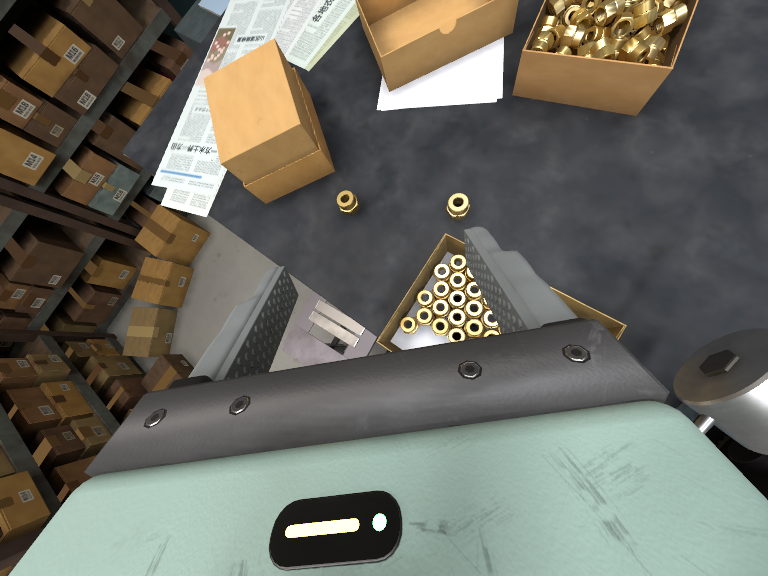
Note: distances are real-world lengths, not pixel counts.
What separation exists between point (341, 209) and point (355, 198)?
2.5cm

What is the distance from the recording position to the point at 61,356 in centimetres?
115.4

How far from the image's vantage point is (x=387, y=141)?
0.423m

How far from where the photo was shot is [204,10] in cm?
88.5

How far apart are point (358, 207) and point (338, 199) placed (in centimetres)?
3.0

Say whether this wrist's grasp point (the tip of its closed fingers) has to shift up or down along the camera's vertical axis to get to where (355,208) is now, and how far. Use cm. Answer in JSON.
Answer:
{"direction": "up", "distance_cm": 9.9}

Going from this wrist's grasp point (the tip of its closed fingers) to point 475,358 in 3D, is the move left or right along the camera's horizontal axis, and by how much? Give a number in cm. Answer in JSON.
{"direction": "right", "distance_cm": 2.4}

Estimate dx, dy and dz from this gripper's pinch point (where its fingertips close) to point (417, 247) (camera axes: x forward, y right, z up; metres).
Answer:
(0.226, 0.048, 0.041)

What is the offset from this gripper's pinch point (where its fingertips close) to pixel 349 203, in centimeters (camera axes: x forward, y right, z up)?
(23.6, -4.2, 10.2)

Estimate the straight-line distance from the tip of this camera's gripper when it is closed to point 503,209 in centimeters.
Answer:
27.5

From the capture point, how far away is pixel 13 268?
1.077m

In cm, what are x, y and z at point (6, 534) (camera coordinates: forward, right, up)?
(63.5, -83.5, -54.5)

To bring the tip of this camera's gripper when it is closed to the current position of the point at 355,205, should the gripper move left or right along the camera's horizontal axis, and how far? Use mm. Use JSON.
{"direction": "left", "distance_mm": 35}

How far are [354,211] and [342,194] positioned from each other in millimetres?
28

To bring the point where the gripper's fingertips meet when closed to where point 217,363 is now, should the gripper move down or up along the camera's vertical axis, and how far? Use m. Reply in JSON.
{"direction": "down", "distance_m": 0.038}

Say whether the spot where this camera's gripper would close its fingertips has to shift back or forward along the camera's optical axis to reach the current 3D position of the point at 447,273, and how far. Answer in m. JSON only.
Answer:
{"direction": "forward", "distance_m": 0.165}

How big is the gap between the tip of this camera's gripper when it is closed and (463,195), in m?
0.247

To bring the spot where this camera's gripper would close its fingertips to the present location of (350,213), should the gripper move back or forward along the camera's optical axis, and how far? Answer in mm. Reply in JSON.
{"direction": "forward", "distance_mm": 251}

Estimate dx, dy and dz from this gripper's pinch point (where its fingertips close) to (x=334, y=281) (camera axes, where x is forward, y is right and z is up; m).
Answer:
(0.245, -0.064, -0.004)

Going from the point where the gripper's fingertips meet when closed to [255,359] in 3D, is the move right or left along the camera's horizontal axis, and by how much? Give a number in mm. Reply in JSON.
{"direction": "left", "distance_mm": 45}
